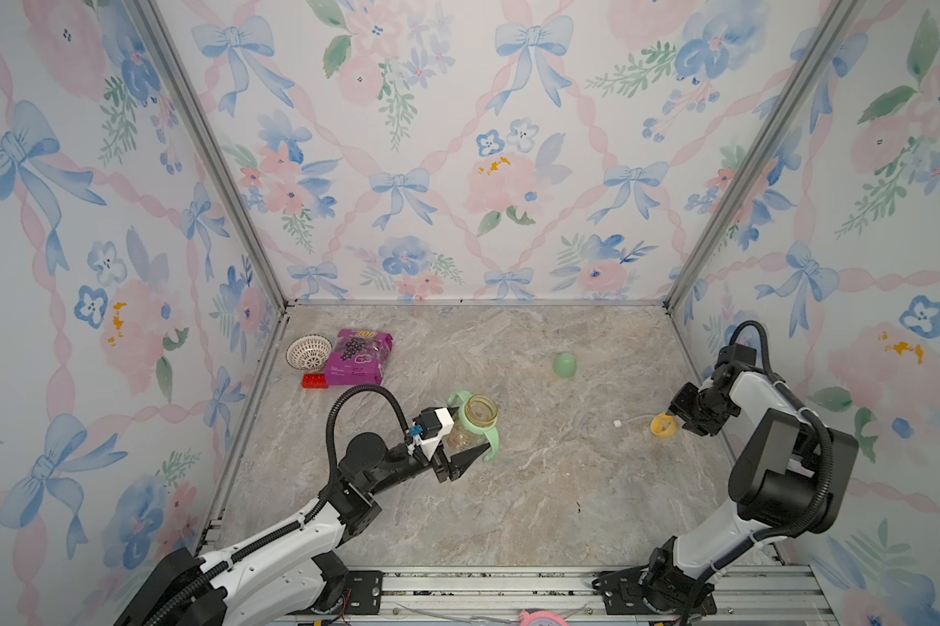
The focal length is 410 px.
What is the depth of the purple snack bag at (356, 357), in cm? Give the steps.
True span ≈ 15.0 cm
Opposite edges: (326, 357), (386, 357)
Span in the image = 386 - 326 = 60 px
Distance from the camera = focal length * true span / span in the image = 410 * 15.0 / 60 = 102.5 cm
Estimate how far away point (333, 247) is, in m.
1.124
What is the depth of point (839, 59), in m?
0.736
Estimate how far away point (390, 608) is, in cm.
74.7
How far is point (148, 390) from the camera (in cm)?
72.1
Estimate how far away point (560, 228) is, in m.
1.079
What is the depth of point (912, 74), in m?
0.618
